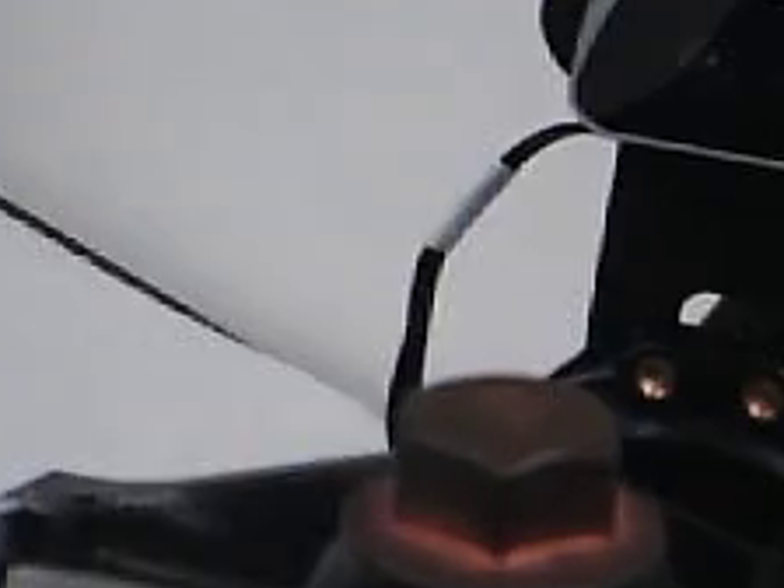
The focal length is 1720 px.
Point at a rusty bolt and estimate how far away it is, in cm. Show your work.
Pixel: (505, 463)
Endpoints: (393, 467), (617, 467)
Span in the image = 617 − 393 = 224 px
Actual span ≈ 1.4 cm
Distance = focal length × actual span / span in the image = 1720 × 1.4 / 224 = 10.8 cm
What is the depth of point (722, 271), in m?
0.216
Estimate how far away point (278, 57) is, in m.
0.802
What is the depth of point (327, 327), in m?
0.827
